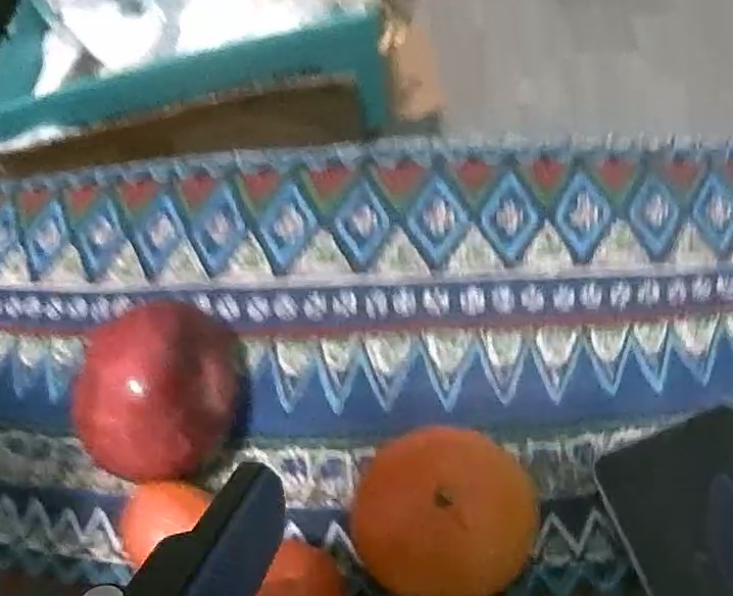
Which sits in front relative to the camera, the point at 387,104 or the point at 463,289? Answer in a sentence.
The nearer one is the point at 463,289.
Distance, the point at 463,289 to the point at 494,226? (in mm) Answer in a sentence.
That's roughly 35 millimeters.
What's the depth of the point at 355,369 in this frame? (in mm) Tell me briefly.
Depth: 285 millimeters.
